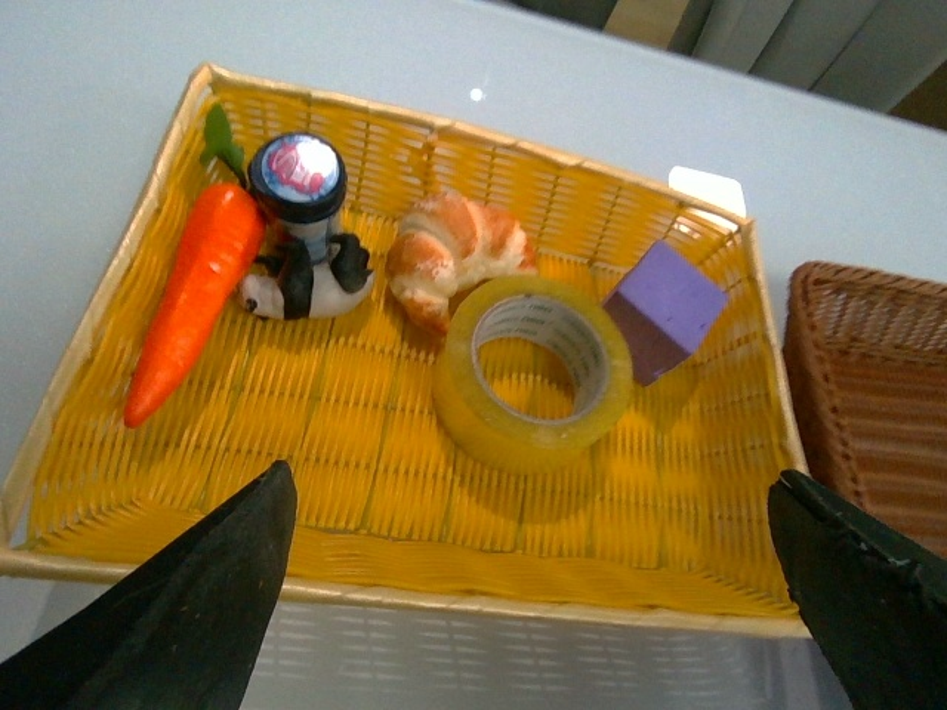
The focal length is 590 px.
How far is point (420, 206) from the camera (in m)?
0.352
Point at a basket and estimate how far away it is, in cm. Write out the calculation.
Location: (648, 533)
Opposite edges: (84, 317), (784, 379)
Size in pixels = √((784 − 84)² + (379 − 317)²) = 703 px
Real size ≈ 37.6 cm
Distance = focal length × real size / size in pixels = 590 × 37.6 / 703 = 31.6 cm
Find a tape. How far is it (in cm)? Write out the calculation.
Location: (551, 314)
Opposite edges: (501, 468), (566, 286)
Size in pixels = √((566 − 501)² + (468 − 286)²) = 193 px
Real size ≈ 11.3 cm
Distance = focal length × real size / size in pixels = 590 × 11.3 / 193 = 34.5 cm
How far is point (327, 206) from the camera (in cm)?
30.5
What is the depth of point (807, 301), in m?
0.385
